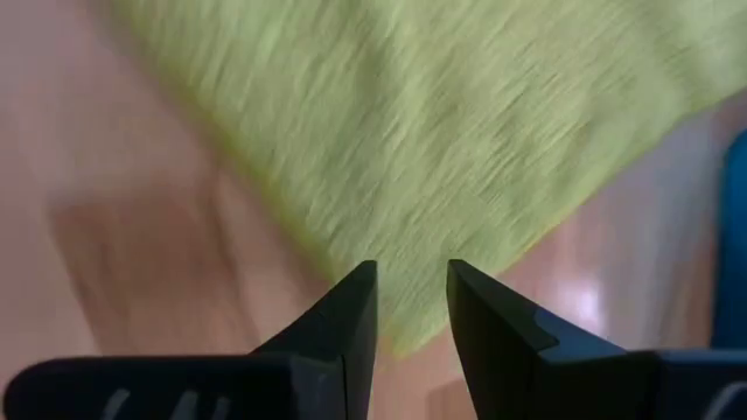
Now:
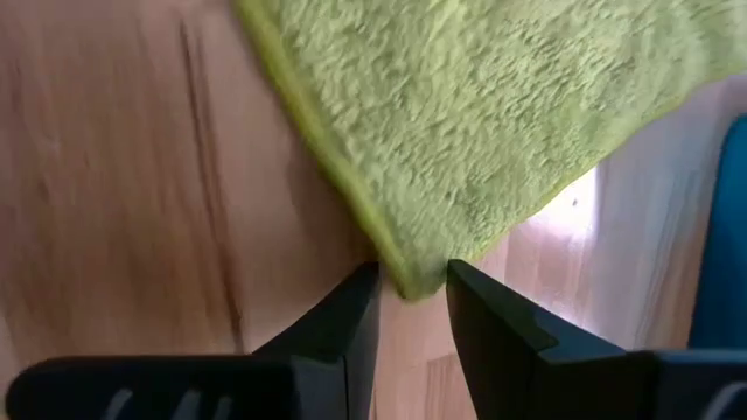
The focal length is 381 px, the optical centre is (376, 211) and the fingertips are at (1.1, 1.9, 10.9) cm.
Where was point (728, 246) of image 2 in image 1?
[737, 257]
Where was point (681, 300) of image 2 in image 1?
[693, 309]
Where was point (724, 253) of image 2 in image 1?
[735, 263]
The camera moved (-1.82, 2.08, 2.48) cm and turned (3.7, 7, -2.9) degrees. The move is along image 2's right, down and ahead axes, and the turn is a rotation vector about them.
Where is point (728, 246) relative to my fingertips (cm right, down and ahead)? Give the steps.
In image 1: (737, 257)
Lens distortion: small
With the camera's turn undone = (737, 257) rotated by (-3.7, -7, 2.9) degrees = (658, 292)
Parallax in x = 658 − 728 = -70 px
Pixels from centre = 658 − 376 = 282 px
Depth = (focal length × move right − pixels from centre × move ahead) / parallax = (381 × (-1.82) − 282 × 2.48) / (-70) = (-693.42 − 699.36) / (-70) = -1392.78 / (-70) = 19.9 cm
Right of the camera ≈ 18.7 cm
Down from the camera ≈ 1.9 cm
From the fingertips = (right, down, depth) − fingertips = (18.7, 1.9, 19.9) − (1.1, 1.9, 10.9) = (17.6, 0.0, 9.0) cm
Would the fingertips close on that exact spot? no
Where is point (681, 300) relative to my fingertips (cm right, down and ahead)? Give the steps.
In image 1: (693, 309)
Lens distortion: small
With the camera's turn undone = (693, 309) rotated by (-3.7, -7, 2.9) degrees = (621, 340)
Parallax in x = 621 − 681 = -60 px
Pixels from centre = 621 − 376 = 245 px
Depth = (focal length × move right − pixels from centre × move ahead) / parallax = (381 × (-1.82) − 245 × 2.48) / (-60) = (-693.42 − 607.6) / (-60) = -1301.02 / (-60) = 21.7 cm
Right of the camera ≈ 17.6 cm
Down from the camera ≈ 5.2 cm
From the fingertips = (right, down, depth) − fingertips = (17.6, 5.2, 21.7) − (1.1, 1.9, 10.9) = (16.5, 3.3, 10.8) cm
Would the fingertips close on that exact spot? no
